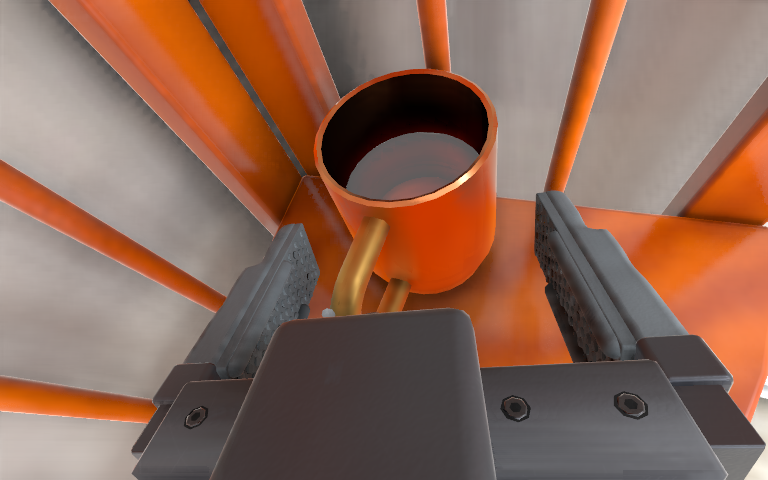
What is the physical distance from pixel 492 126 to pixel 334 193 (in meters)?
0.06

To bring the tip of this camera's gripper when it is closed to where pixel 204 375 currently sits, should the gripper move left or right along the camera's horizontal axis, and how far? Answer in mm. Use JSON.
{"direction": "left", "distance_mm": 60}

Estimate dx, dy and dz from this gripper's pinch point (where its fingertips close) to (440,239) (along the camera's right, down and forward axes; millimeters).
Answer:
(7, 1, -18)

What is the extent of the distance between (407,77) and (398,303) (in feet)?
0.32

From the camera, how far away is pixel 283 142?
0.31 m

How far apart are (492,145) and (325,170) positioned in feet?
0.19

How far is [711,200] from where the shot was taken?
0.17 metres

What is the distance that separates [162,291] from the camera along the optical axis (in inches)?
8.89

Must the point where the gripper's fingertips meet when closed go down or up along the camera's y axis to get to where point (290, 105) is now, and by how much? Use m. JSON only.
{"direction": "up", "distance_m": 0.072}

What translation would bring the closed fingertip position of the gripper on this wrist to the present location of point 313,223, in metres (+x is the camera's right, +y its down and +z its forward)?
(-0.059, -0.009, 0.075)

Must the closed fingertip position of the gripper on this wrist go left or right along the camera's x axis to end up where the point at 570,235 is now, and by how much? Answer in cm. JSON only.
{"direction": "right", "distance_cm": 4.4}

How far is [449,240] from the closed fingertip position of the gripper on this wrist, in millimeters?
19

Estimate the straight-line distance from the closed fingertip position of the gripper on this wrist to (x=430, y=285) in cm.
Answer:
2.8

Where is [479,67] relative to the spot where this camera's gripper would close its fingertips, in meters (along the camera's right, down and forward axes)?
(0.038, -0.094, 0.046)

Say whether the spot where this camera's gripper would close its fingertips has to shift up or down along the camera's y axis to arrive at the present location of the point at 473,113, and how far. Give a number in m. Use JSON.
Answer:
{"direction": "up", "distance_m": 0.049}

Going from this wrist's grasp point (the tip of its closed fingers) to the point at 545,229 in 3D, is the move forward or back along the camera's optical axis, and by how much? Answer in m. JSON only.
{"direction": "back", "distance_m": 0.027}

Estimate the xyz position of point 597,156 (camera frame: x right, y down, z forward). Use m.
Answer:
(0.135, -0.053, 0.234)

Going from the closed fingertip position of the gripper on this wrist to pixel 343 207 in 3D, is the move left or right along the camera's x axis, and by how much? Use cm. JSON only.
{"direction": "left", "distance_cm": 2.9}

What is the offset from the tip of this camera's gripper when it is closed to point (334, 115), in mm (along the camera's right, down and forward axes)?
(-34, -49, -8)

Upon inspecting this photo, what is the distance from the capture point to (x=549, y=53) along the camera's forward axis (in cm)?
18.6
